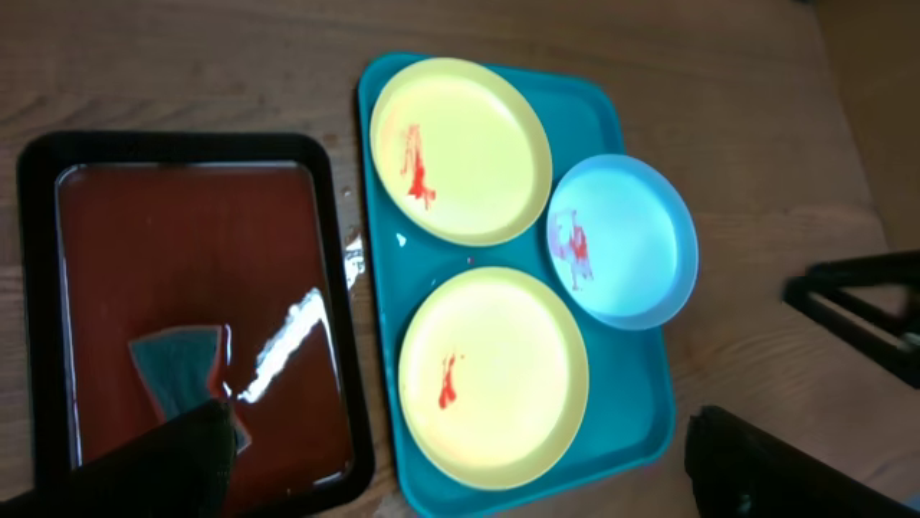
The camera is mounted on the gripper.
fingertips to the bluish-grey rag = 11in.
